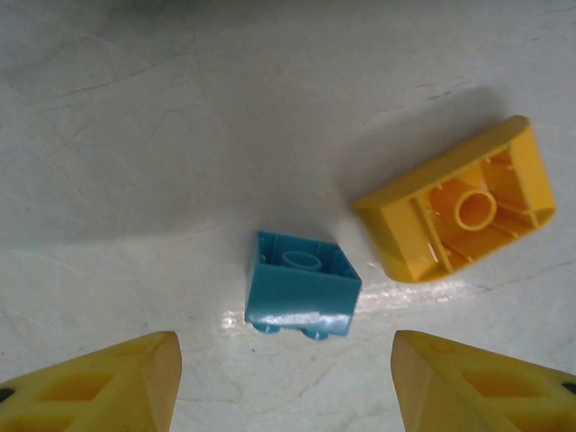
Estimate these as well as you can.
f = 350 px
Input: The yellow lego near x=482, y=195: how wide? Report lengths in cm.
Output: 3.5 cm.
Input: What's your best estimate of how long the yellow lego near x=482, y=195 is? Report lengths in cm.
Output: 5.8 cm.
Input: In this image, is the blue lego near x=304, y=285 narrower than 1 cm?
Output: No.
